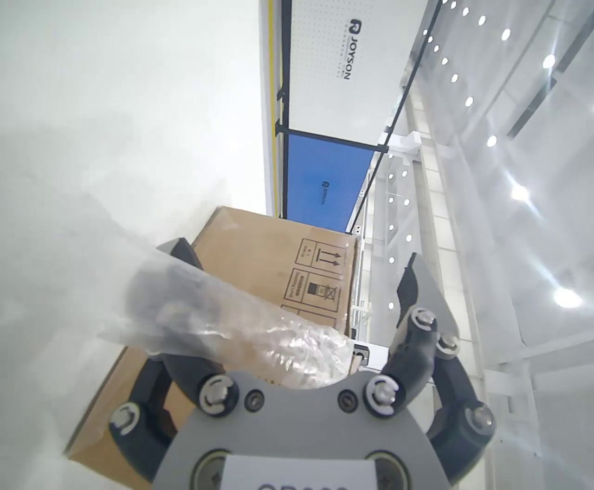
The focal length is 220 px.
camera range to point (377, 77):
175 centimeters
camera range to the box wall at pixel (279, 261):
22 centimeters
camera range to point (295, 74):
188 centimeters
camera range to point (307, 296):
20 centimeters
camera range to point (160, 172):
16 centimeters
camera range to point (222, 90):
21 centimeters
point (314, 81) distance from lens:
188 centimeters
